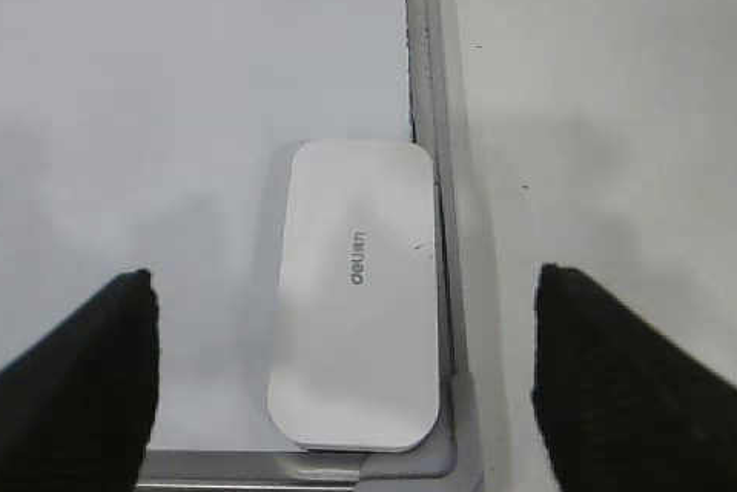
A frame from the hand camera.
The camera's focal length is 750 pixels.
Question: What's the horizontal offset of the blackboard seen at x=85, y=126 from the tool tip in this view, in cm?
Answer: left 12cm

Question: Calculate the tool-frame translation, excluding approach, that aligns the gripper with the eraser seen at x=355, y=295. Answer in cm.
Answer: right 1cm / down 9cm

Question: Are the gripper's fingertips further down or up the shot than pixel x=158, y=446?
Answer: up

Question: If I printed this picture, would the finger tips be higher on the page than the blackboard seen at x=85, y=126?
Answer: no

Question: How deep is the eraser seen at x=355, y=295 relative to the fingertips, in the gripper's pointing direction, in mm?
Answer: approx. 135mm

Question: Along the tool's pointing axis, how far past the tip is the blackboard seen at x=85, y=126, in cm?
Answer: approx. 24cm

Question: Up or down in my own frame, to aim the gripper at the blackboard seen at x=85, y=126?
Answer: down

